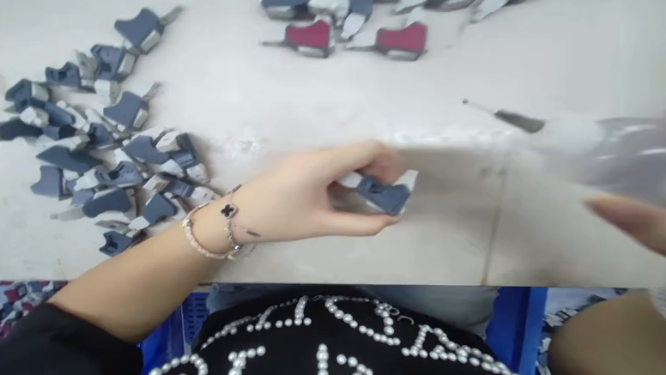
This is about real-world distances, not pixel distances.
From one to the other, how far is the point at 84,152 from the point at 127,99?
0.272 ft

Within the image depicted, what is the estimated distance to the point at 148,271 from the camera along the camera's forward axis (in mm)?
174

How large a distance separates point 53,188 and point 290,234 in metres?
0.223

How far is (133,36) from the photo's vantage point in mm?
180

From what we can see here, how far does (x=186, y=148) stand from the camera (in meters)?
0.204

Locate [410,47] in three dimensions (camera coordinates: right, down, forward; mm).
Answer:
(56, -138, 205)

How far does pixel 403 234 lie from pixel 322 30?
23.1cm

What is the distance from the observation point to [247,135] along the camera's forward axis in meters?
0.224

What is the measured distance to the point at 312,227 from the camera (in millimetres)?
176

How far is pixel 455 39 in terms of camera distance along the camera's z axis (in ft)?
0.729

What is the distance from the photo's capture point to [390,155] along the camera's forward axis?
0.178 metres

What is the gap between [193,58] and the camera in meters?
0.203

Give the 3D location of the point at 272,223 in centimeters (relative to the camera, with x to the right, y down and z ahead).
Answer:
(-4.0, 3.0, 17.2)

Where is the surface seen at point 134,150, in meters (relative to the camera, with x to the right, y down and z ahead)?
(-0.169, -0.041, 0.203)

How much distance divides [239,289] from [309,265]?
157 mm

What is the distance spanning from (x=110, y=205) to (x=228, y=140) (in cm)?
12.7

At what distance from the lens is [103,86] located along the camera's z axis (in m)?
0.192

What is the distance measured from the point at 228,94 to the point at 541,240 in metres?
0.321
